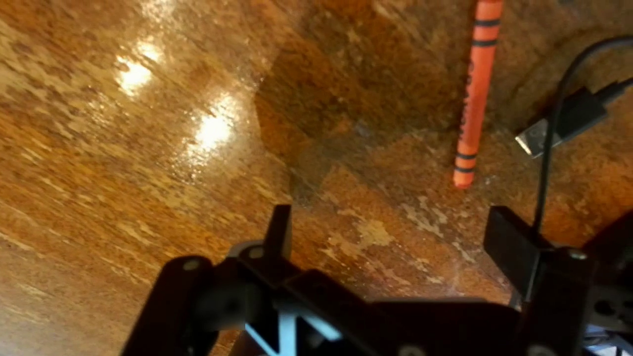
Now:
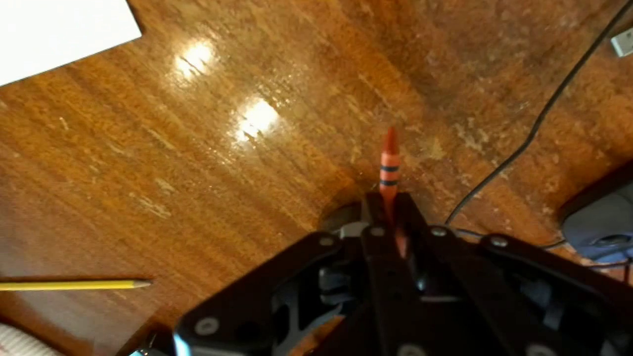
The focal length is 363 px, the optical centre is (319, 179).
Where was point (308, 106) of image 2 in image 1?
[203, 193]
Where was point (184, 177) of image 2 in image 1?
[54, 280]
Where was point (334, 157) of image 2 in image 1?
hidden
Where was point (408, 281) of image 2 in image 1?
on the gripper
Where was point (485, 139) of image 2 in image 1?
[443, 220]
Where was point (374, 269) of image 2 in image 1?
on the gripper
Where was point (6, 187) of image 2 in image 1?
out of view
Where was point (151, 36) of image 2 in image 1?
out of view
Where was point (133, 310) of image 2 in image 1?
out of view
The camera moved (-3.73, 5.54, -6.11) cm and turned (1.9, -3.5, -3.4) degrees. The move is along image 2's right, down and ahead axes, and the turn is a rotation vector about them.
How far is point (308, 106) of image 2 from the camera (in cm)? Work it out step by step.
In image 1: (203, 193)
Lens distortion: small
With the camera's turn undone = (203, 193) rotated by (-1.9, 3.5, 3.4) degrees = (226, 199)
Disparity in y = 199 - 106 = 93 px
Pixels from centre = 199 - 179 = 20 px
Depth = (focal length × move down - pixels from centre × move ahead) / disparity = (363 × 5.54 - 20 × (-6.11)) / 93 = (2011.02 - (-122.2)) / 93 = 2133.22 / 93 = 22.9 cm
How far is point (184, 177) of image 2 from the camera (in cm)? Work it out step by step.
In image 1: (54, 280)
Lens distortion: small
With the camera's turn undone = (54, 280) rotated by (-1.9, 3.5, 3.4) degrees = (79, 274)
Disparity in x = 79 - 184 = -105 px
Pixels from centre = 79 - 319 = -240 px
Depth = (focal length × move right - pixels from centre × move ahead) / disparity = (363 × (-3.73) - (-240) × (-6.11)) / (-105) = (-1353.99 - 1466.4) / (-105) = -2820.39 / (-105) = 26.9 cm
